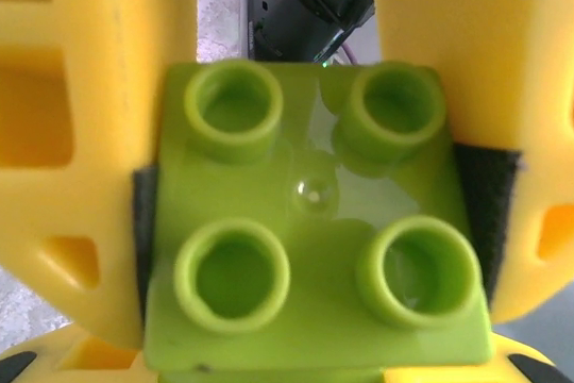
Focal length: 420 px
How wide is the lime-green lego brick located at (308, 186), so I know how far to open the claw? In cm, please.
3.0
How far is the lime-green lego brick located at (308, 186) from me, looking through this camera? In cm, please.
4.1
